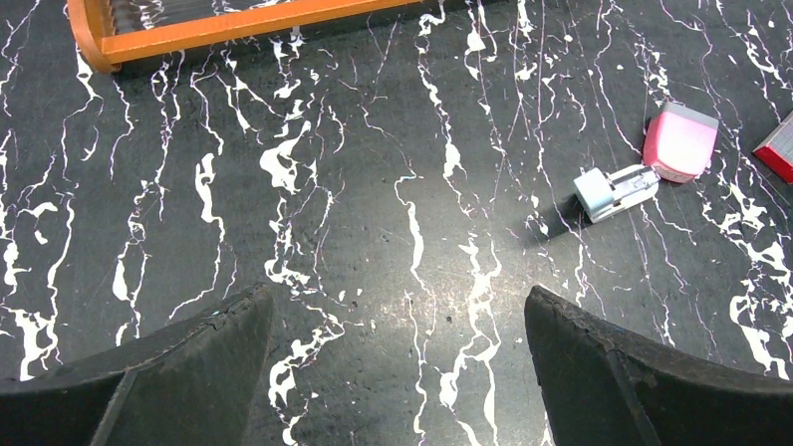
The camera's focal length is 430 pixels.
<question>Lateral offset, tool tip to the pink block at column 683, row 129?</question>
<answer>Right by 21 centimeters.</answer>
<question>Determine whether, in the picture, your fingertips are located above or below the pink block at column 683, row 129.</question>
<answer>Below.</answer>
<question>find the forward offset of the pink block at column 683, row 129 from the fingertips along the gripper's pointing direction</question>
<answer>About 18 centimeters.</answer>
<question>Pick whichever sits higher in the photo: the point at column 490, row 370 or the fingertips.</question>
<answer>The fingertips.</answer>
